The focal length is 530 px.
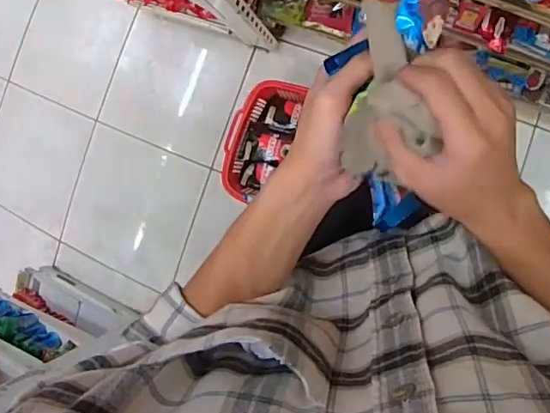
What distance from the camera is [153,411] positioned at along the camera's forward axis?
0.256m

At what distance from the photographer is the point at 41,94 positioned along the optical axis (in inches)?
56.29

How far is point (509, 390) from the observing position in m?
0.259

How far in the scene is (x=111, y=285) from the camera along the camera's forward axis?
135.8 cm

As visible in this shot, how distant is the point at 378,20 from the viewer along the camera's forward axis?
1.035 feet

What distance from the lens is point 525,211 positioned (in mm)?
339

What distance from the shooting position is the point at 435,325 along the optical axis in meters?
0.323

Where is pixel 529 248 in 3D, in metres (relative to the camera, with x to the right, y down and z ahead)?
(0.174, 0.035, 0.338)

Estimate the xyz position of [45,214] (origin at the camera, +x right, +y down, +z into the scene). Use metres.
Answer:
(-0.666, 0.047, 1.439)

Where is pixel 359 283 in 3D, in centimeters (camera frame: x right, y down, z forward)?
(6.8, 6.5, 42.9)

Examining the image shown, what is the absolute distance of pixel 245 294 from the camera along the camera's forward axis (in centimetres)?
39.5

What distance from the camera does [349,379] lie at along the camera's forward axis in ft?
0.999
